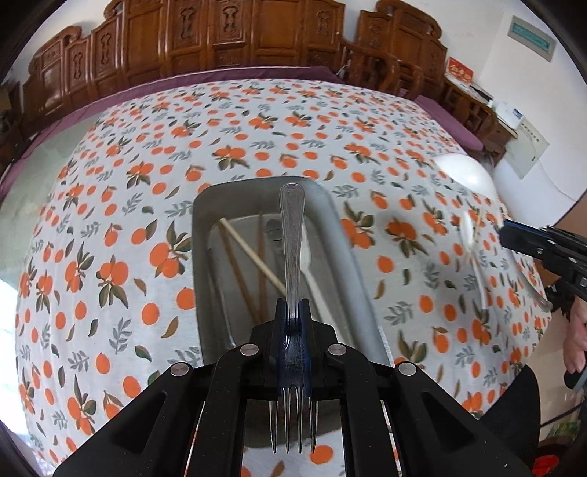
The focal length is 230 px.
**Question:** What's the camera depth reading for the tray @ x=345, y=257? I need it in mm. Roughly is fine.
**Answer:** 193 millimetres

**Question:** What's the camera depth reading for pixel x=268, y=152? I need it in mm. Roughly is fine.
**Answer:** 306 millimetres

**Question:** What's the camera depth reading for pixel x=109, y=234? I need it in mm. Roughly is fine.
**Answer:** 208 millimetres

**Question:** What's the camera depth reading for pixel x=433, y=310? I need it in mm. Roughly is fine.
**Answer:** 215 millimetres

**Question:** What's the camera depth reading for pixel x=225, y=339? I need it in mm. Roughly is fine.
**Answer:** 175 millimetres

**Question:** What's the camera depth reading for pixel x=275, y=190? I need it in mm. Roughly is fine.
**Answer:** 215 millimetres

**Question:** How far back from the lens is pixel x=112, y=270? I need it in mm. Roughly is fine.
**Answer:** 188 millimetres

**Question:** depth of pixel x=354, y=269
I need it in mm. Roughly is fine.
**Answer:** 180 millimetres

